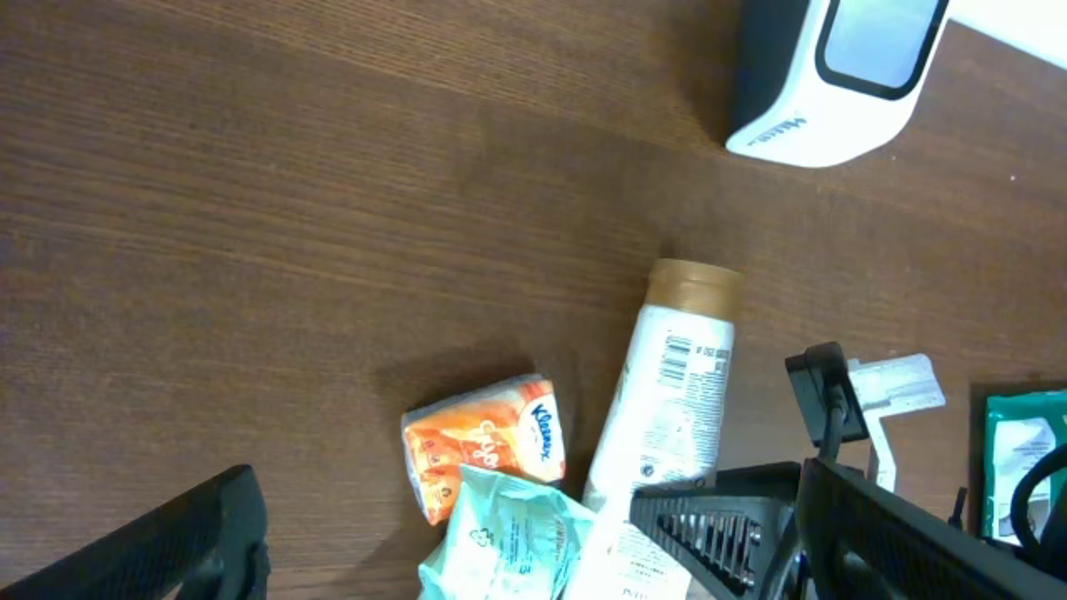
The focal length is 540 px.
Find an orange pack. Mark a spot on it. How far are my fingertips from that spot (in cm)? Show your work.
Where the fingertips would meet: at (528, 493), depth ≈ 9.5 cm
Orange pack: at (490, 427), depth ≈ 25.8 cm
Ahead = object depth − fingertip depth = 25.8 − 9.5 = 16.3 cm
Right of the fingertips ≈ -1.9 cm
Down from the fingertips ≈ 2.6 cm
Straight-line distance = √(ahead² + right² + down²) = √(16.3² + (-1.9)² + 2.6²) = 16.6 cm
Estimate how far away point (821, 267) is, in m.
0.361
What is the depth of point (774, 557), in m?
0.231
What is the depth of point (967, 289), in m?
0.411
